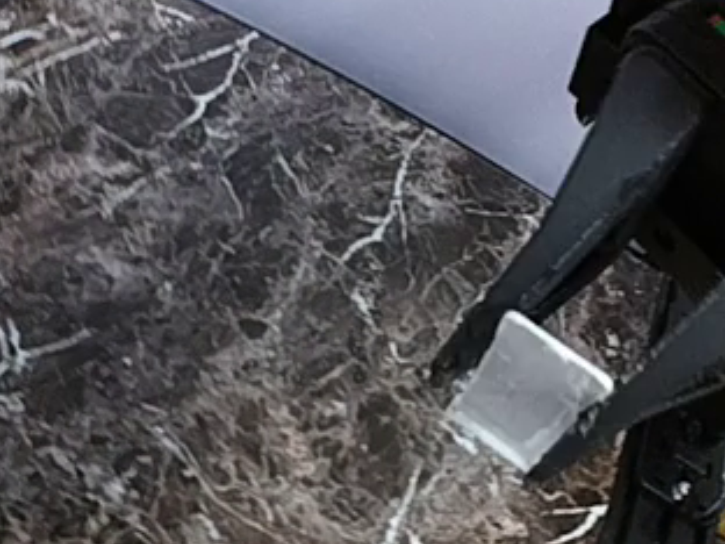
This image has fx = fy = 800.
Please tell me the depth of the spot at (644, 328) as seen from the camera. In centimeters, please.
59
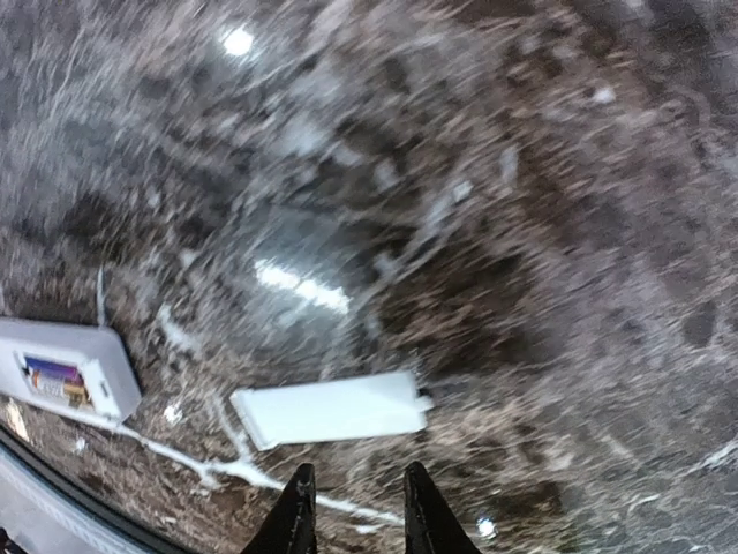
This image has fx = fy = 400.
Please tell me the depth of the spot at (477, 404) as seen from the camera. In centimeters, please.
12
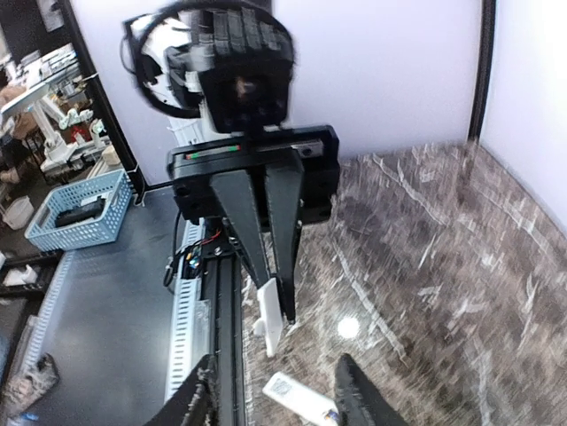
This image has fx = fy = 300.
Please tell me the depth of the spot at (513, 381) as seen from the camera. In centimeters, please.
31
